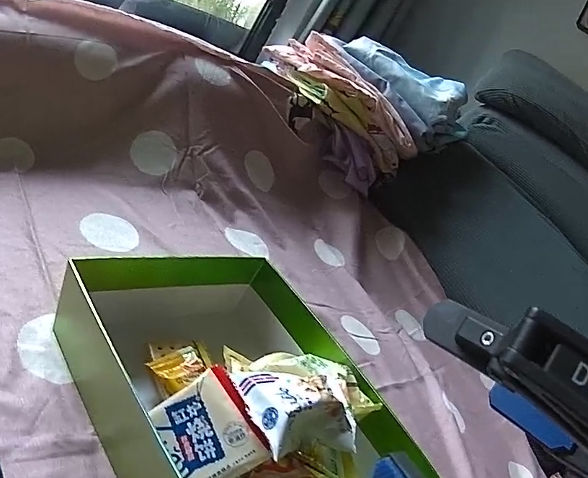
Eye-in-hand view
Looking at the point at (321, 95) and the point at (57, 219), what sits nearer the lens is the point at (57, 219).
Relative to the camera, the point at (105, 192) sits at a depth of 20.1 in.
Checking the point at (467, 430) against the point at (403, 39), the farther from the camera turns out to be the point at (403, 39).
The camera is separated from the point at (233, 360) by 12.9 in.
